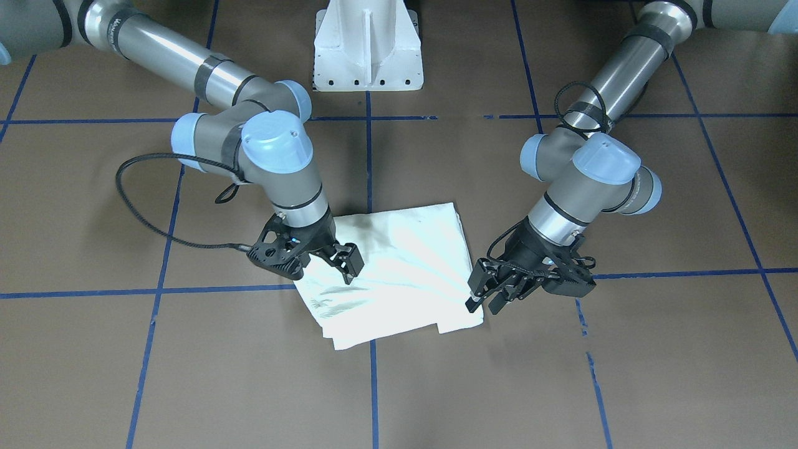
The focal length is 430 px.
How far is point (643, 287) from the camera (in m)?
0.852
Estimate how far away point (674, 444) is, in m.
0.737
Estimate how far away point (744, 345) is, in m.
0.814
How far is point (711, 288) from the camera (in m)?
0.857
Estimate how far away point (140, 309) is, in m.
0.792
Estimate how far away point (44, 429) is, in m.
0.703
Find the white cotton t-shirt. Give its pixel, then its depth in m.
(417, 262), 0.823 m
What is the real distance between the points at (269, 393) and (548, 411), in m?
0.487
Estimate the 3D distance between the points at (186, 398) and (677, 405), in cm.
85.8
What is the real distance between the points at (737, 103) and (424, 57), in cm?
78.8
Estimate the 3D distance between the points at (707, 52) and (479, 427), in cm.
112.1
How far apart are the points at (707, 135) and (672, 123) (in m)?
0.082
